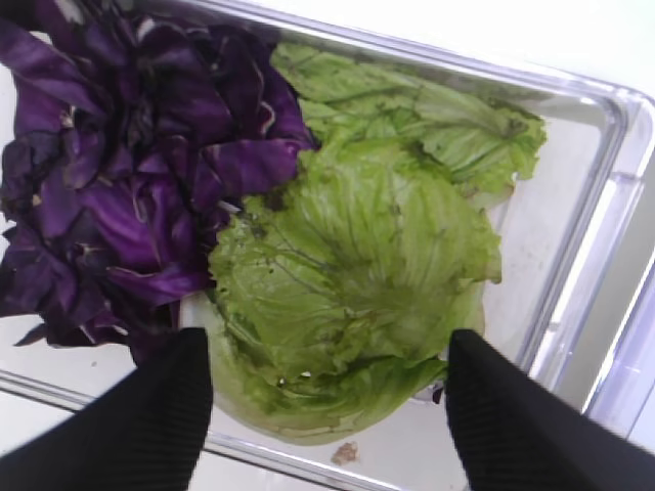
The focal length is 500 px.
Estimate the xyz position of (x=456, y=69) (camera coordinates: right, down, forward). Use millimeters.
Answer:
(37, -47, 147)

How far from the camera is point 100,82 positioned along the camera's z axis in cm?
16.5

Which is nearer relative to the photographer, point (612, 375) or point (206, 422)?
point (206, 422)

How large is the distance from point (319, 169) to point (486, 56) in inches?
2.79

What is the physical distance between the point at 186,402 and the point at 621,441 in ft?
0.251

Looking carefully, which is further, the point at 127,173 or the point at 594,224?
the point at 127,173

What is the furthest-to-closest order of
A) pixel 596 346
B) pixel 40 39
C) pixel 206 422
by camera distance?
pixel 596 346 > pixel 40 39 > pixel 206 422

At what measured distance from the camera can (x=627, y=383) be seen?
19.5 cm

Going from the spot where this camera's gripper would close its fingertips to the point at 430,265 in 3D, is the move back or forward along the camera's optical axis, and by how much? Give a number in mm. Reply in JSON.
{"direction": "forward", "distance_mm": 43}

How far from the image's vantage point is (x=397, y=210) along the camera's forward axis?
151 mm

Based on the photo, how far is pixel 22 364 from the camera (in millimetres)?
224

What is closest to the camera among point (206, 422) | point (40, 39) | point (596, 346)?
point (206, 422)

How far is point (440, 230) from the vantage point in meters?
0.156

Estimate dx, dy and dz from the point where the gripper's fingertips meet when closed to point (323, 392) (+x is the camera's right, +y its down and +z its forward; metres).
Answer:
(-0.002, 0.023, 0.054)

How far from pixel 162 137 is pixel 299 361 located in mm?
90

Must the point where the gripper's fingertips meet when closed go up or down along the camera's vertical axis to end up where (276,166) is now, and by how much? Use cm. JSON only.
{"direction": "up", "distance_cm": 5.5}

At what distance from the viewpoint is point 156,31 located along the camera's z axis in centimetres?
15.3

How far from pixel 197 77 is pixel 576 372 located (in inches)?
6.88

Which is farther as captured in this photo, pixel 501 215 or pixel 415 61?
pixel 501 215

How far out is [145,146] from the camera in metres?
0.166

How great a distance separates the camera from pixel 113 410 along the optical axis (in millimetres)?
81

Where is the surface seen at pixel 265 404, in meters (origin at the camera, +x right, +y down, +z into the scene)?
(-0.022, 0.060, 0.171)

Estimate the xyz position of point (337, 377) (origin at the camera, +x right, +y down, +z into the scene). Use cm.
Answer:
(0.2, 5.2, 17.6)

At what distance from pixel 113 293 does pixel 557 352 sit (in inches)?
6.51

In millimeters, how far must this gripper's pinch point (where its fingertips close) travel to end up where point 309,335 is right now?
54

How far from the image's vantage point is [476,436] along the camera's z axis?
0.325 feet

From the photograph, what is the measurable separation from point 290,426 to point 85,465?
10.9 cm
